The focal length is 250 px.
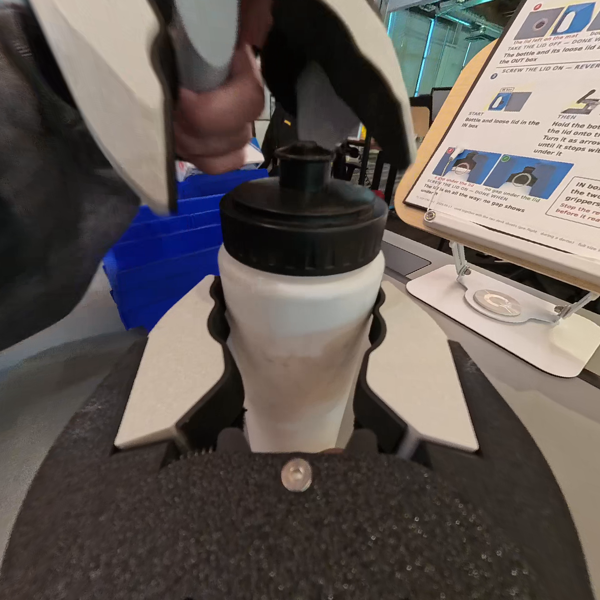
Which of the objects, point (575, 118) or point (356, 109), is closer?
point (356, 109)

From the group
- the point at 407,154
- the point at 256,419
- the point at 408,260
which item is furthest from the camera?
the point at 408,260

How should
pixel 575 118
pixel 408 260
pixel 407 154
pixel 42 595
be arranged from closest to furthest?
1. pixel 42 595
2. pixel 407 154
3. pixel 575 118
4. pixel 408 260

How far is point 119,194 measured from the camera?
173mm

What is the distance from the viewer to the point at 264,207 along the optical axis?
0.257 feet

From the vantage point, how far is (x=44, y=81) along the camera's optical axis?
0.337 ft

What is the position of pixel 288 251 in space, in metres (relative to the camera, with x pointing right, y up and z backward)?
(-0.004, 0.015, -0.080)

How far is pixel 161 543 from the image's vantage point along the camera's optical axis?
1.60 inches

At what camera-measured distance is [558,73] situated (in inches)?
10.24

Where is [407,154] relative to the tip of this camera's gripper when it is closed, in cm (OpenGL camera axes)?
(4.2, 4.6, 4.5)

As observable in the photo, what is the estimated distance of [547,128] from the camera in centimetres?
26.1

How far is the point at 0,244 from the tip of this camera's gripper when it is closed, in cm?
17.8

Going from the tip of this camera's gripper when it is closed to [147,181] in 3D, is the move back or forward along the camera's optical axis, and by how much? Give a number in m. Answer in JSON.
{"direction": "back", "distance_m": 0.085}

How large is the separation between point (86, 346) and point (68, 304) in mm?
124

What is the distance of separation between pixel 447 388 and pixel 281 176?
87 mm

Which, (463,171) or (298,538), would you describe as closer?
(298,538)

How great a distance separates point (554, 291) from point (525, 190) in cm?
171.8

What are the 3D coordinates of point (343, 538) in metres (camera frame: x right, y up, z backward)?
(0.007, -0.039, -0.041)

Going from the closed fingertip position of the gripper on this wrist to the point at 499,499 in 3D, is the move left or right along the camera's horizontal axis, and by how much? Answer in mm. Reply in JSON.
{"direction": "right", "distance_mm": 40}

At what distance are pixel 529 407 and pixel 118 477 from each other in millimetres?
345

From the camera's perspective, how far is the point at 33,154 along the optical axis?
135 millimetres

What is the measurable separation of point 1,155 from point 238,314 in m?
0.150

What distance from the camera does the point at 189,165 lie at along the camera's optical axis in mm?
580

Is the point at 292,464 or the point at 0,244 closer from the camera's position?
the point at 292,464

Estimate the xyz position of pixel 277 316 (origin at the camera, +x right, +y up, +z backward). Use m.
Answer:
(-0.008, -0.006, -0.092)

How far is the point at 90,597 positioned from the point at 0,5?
0.234 meters

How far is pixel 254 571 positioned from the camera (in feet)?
0.125
